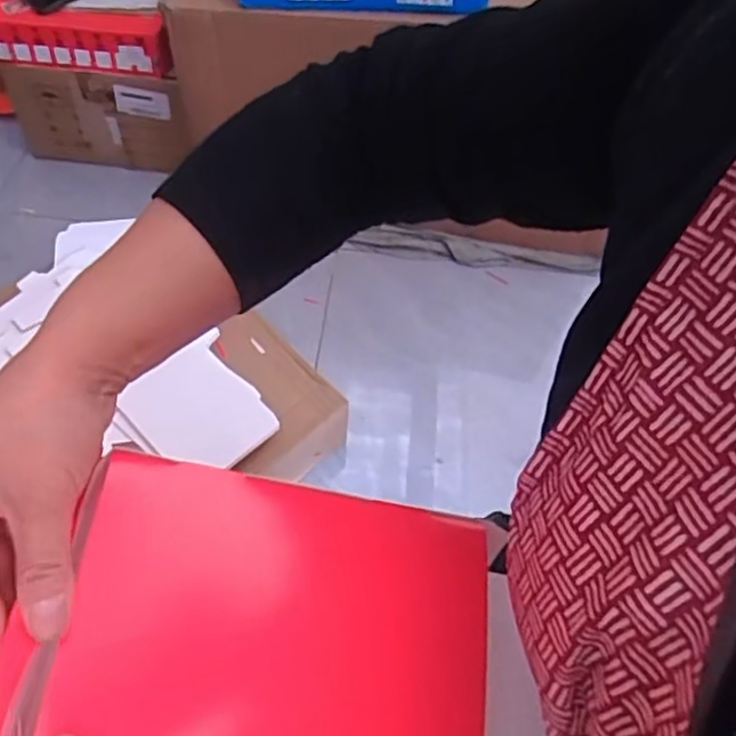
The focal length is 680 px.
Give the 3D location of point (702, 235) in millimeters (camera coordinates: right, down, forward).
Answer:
(96, -39, 205)

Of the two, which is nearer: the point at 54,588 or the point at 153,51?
the point at 54,588

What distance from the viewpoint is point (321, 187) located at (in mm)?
333

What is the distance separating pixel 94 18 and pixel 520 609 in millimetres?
1043

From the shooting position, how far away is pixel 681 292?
0.695 feet

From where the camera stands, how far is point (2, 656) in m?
0.264

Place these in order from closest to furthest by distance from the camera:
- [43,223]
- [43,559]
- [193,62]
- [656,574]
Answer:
1. [656,574]
2. [43,559]
3. [193,62]
4. [43,223]

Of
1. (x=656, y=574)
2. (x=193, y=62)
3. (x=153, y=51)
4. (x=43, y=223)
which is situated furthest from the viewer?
(x=43, y=223)

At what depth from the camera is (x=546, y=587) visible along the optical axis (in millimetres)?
247

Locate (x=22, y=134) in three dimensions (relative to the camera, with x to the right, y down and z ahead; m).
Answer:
(-0.663, -0.448, 1.221)

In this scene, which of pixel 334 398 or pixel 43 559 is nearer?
pixel 43 559

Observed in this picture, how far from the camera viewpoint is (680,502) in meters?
0.206

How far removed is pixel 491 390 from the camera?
103.4cm

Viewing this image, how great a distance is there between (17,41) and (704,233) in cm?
110.1

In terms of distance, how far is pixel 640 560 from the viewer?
213 millimetres

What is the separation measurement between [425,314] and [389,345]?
0.072m

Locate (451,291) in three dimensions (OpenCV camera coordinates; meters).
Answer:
(0.120, -0.118, 1.022)

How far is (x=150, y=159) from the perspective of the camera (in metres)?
1.163

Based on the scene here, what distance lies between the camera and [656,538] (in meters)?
0.210

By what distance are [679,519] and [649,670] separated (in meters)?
0.046

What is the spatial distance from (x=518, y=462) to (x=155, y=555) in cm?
59.9

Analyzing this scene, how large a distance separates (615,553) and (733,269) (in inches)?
3.60
